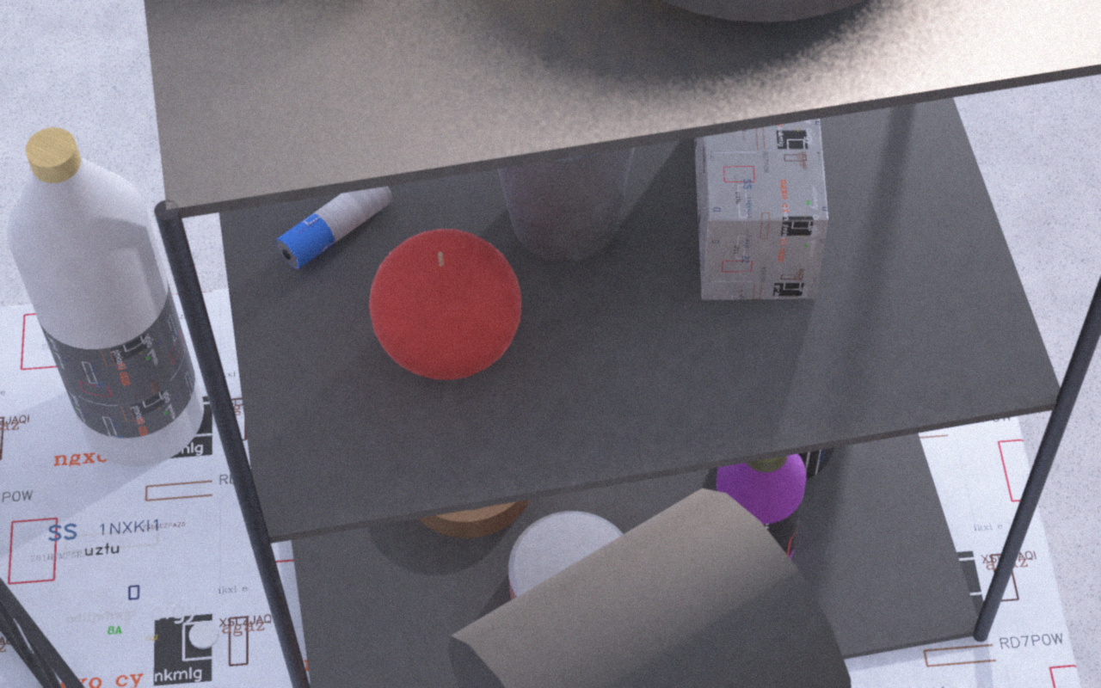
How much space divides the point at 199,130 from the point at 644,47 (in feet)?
0.641

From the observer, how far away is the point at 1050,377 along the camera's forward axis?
118.3 cm

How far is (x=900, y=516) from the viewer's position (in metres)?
1.471

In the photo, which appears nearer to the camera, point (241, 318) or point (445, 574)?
point (241, 318)

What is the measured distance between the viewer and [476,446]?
116.4 centimetres

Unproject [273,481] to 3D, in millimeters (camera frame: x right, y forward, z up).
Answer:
(-150, 1155, -74)

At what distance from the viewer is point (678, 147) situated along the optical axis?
1273 mm

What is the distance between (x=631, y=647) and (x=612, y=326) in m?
0.493

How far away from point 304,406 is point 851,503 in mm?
462

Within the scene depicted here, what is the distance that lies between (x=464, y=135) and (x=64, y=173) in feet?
1.468

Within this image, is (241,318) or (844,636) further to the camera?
(844,636)

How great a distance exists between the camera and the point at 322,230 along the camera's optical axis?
48.06 inches

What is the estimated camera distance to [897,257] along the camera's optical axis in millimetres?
1228

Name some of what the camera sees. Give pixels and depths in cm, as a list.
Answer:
- battery (331, 224): 122.3 cm
- coin (204, 635): 143.7 cm

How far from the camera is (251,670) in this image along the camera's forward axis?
1.425 metres

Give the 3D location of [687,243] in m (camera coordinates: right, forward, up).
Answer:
(0.080, 1.235, 0.058)

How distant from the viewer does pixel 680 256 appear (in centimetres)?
123.0

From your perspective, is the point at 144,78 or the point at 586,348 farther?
the point at 144,78
